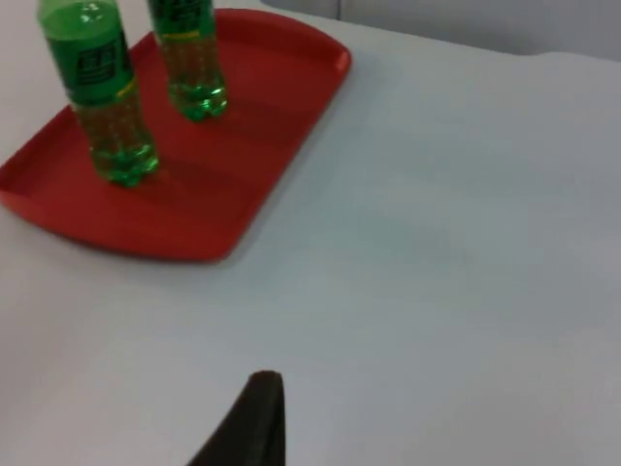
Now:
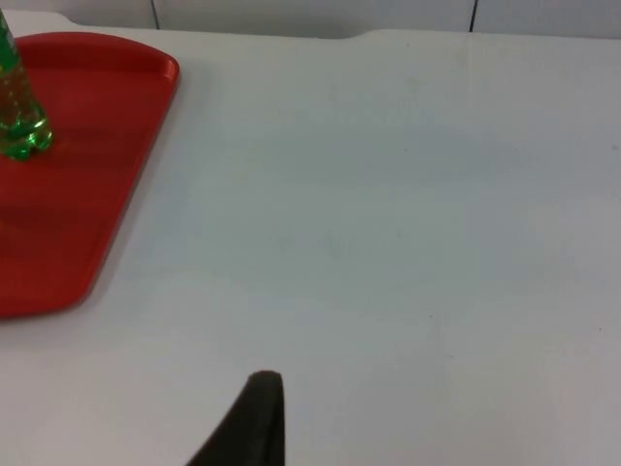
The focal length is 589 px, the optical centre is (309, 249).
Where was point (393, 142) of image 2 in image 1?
[554, 169]
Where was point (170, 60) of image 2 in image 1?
[344, 52]
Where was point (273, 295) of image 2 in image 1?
[398, 295]
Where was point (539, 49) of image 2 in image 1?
out of view
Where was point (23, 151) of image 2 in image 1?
[197, 114]
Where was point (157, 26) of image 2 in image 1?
[338, 17]
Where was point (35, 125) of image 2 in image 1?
[213, 92]
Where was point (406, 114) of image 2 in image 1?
[574, 142]
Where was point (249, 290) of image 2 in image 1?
[376, 285]
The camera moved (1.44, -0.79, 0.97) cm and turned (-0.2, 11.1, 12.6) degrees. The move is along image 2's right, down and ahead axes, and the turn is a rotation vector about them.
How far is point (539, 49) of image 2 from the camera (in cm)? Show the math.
Match in image 1: out of view, so can't triangulate
Depth by eye ≈ 69.5 cm
